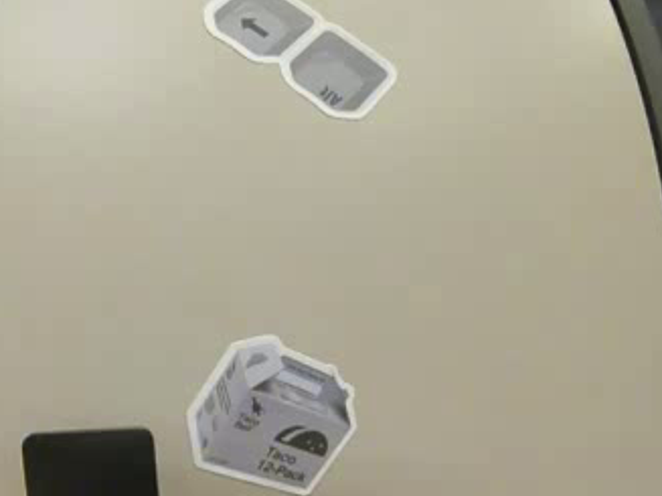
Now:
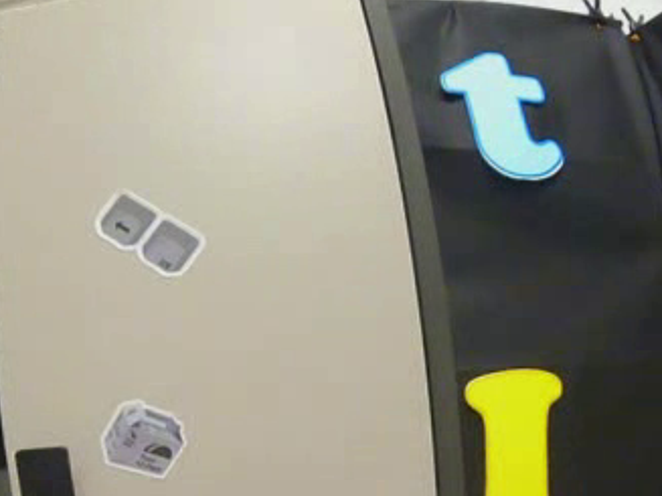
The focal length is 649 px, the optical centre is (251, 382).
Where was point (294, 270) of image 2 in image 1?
[503, 171]
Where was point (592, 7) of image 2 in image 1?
out of view
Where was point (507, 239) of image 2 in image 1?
hidden
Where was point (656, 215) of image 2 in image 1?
out of view
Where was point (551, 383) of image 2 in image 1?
out of view
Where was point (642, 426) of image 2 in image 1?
out of view
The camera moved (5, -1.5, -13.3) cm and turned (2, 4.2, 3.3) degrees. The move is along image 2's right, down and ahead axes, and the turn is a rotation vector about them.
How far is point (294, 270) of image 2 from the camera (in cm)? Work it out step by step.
Match in image 1: (503, 171)
Lens distortion: too large to triangulate
Estimated depth: about 36.5 cm
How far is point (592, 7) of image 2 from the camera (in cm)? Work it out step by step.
Match in image 1: out of view, so can't triangulate
Estimated depth: about 98.4 cm
